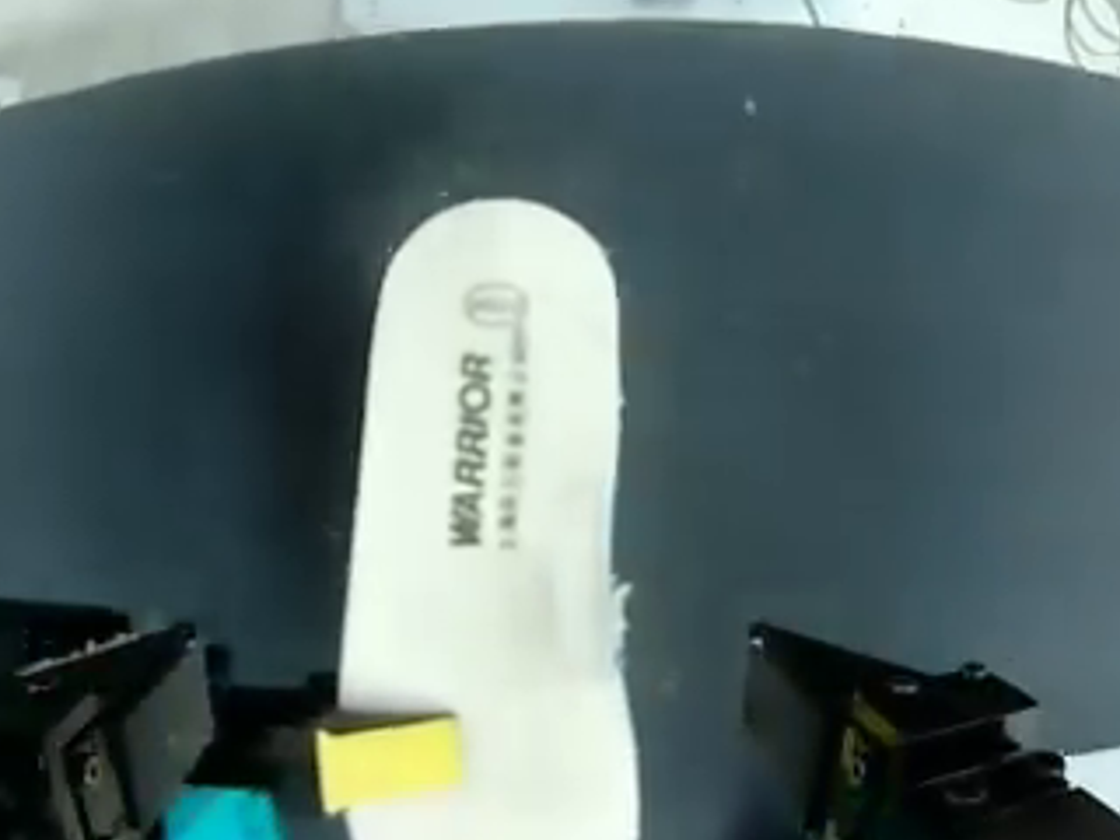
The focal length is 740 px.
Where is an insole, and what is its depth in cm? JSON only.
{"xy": [484, 607], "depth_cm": 18.9}
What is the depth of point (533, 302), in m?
0.20
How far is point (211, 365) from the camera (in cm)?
38.2
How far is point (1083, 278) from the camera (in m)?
0.26
